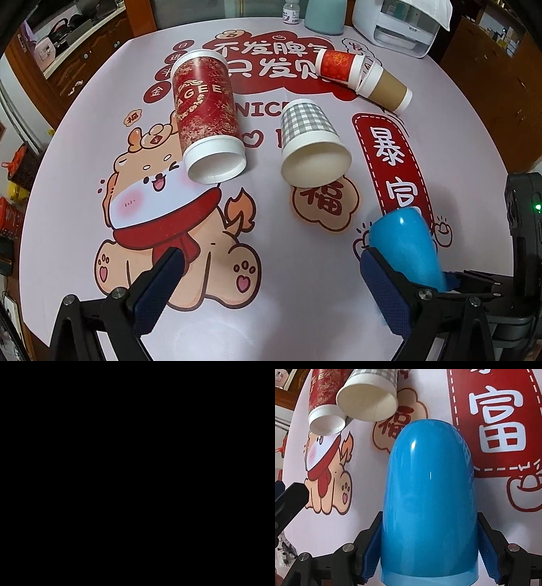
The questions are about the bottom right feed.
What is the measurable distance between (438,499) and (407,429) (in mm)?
49

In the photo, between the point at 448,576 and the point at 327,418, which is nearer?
the point at 448,576

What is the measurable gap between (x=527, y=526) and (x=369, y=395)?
0.202m

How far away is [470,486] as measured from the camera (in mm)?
92

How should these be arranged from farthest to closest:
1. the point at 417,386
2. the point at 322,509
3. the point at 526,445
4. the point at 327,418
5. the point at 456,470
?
the point at 322,509 > the point at 327,418 > the point at 417,386 > the point at 526,445 > the point at 456,470

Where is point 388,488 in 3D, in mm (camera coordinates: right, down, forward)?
(-12, 7, 99)

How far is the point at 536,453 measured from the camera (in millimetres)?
104

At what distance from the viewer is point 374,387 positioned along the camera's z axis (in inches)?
5.63

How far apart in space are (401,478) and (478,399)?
0.377 ft

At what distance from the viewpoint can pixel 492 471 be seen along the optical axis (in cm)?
12.6

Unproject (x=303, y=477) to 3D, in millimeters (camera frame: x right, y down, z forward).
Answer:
(-260, 1, 339)

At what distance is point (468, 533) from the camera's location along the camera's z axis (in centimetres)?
8.2

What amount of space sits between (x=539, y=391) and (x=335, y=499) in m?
0.303

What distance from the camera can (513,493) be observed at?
0.373 feet

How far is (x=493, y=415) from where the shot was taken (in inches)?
5.02

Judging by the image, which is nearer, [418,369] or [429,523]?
[429,523]

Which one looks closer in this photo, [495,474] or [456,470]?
[456,470]

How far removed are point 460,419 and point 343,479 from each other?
183 mm

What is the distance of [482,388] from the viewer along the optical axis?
134 millimetres

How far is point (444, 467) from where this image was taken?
0.280 feet

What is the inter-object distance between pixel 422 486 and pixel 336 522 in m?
0.210

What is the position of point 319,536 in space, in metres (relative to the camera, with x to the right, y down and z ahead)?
(-0.181, 0.115, 0.275)

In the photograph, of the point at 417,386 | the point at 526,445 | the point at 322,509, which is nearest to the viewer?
the point at 526,445
